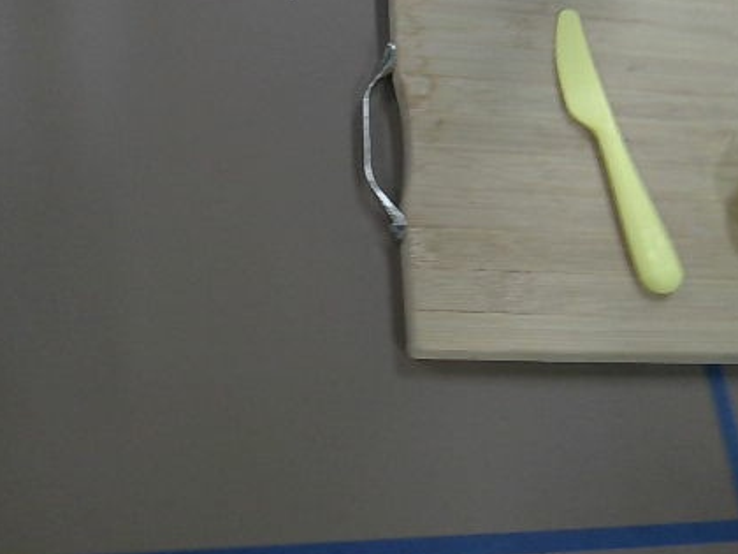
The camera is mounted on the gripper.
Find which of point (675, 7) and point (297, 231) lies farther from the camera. point (675, 7)
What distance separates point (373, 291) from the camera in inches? 16.3 inches
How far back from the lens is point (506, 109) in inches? 17.4 inches
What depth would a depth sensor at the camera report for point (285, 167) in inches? 16.9 inches
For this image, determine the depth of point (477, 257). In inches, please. 16.2 inches
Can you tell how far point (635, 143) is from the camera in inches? 17.6 inches
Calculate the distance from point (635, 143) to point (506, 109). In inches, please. 2.9 inches
